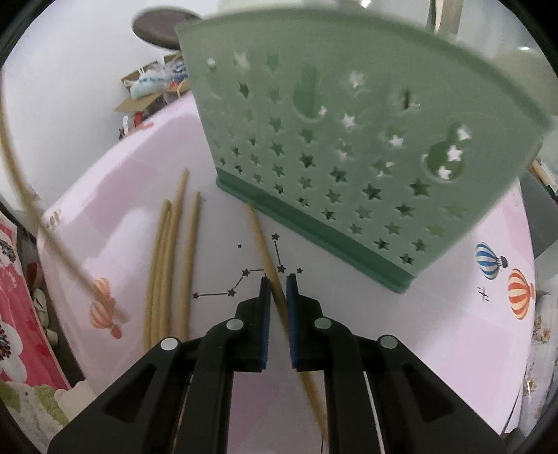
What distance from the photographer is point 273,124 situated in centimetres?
10.1

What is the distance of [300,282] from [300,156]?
81 mm

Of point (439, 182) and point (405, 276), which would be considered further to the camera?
point (405, 276)

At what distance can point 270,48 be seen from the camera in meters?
0.07

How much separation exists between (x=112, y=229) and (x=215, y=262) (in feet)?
0.41

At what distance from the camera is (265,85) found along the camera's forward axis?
0.272 feet

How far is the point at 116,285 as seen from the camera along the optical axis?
5.44 inches

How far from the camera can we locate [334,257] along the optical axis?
149 millimetres

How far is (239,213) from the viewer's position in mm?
172

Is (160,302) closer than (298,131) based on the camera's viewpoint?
No

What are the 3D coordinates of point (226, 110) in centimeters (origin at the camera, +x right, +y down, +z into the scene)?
(-3.0, -7.1, 11.1)

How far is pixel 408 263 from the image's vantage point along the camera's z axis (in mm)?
110

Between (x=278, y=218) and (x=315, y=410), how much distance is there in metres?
0.14

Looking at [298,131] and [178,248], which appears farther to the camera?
[178,248]

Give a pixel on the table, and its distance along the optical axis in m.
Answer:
(419,332), 0.115 m

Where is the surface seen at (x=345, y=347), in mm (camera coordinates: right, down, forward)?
(24, 41, 64)

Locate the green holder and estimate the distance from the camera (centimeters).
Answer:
(349, 140), 8.1 centimeters

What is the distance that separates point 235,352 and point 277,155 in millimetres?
101

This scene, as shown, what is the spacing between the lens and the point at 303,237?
159 mm
